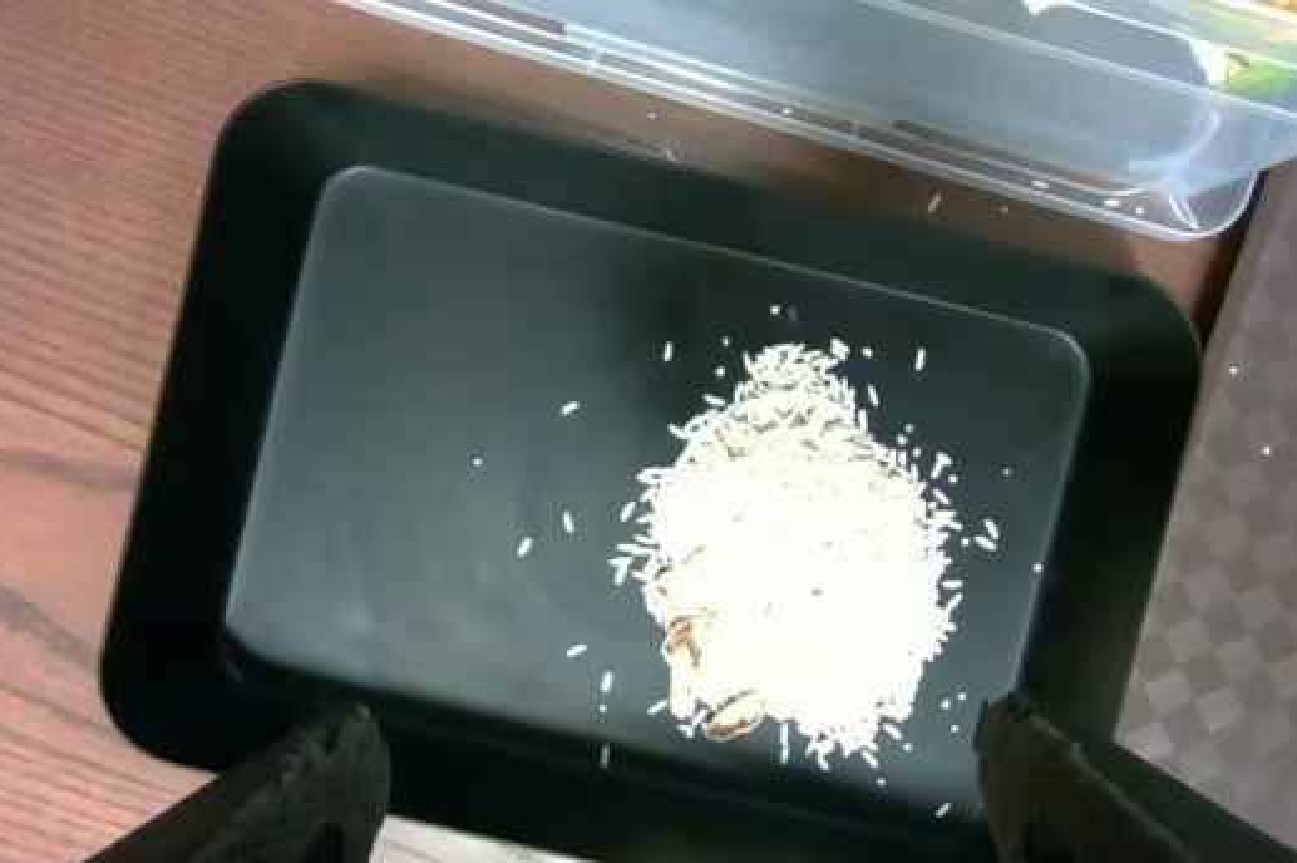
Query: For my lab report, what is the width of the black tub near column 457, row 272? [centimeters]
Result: 18.9 centimeters
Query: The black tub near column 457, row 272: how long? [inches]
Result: 10.7 inches
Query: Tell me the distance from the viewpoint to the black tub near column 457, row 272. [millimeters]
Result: 252 millimeters
